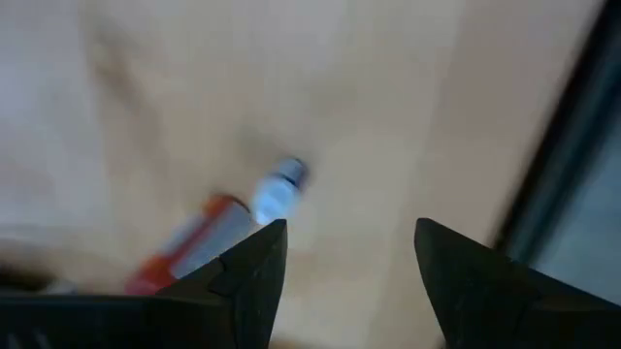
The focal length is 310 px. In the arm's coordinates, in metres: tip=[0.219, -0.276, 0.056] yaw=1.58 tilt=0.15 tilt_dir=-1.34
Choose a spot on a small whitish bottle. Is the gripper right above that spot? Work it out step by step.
Small whitish bottle: pixel (279, 190)
Going straight down, the gripper lands at: (350, 162)
Error right in the image ≈ -0.033 m
Error up in the image ≈ -0.004 m
Image right, in the arm's axes = (cos(yaw), sin(yaw)) = (cos(1.58), sin(1.58)) = (-0.009, 1.000)
Image up, in the arm's axes = (-sin(yaw), cos(yaw)) = (-1.000, -0.009)
Move = error right * image right + error up * image up = -0.033 * (-0.009, 1.000) + (-0.004) * (-1.000, -0.009) = (0.004, -0.033) m
New position = tip + move = (0.219, -0.276) + (0.004, -0.033) = (0.223, -0.309) m
Length of the move = sqrt(0.004^2 + (-0.033)^2) = 0.033 m
Lined up (within 0.02 m)? 0.033 >= 0.02, so no
